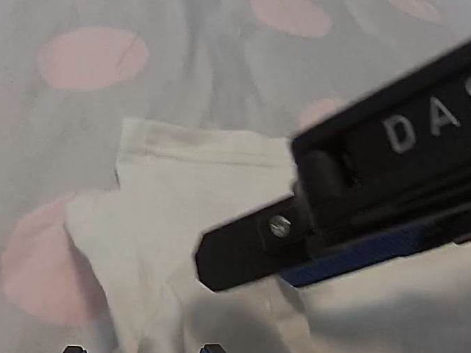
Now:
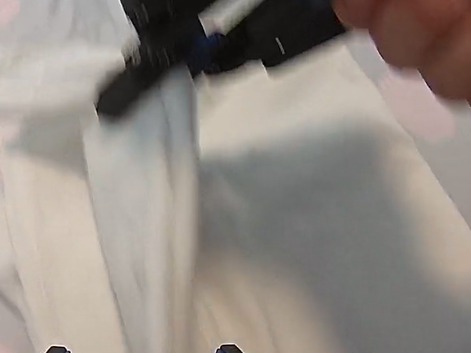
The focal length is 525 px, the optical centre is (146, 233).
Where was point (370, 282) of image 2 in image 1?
out of view
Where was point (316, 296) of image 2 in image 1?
out of view
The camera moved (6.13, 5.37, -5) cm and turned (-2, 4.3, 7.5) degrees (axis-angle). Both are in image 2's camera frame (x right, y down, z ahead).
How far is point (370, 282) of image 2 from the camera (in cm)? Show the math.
Match in image 1: out of view, so can't triangulate
Depth ≈ 26.8 cm
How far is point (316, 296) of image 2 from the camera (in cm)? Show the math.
Match in image 1: out of view, so can't triangulate
Depth ≈ 26.0 cm
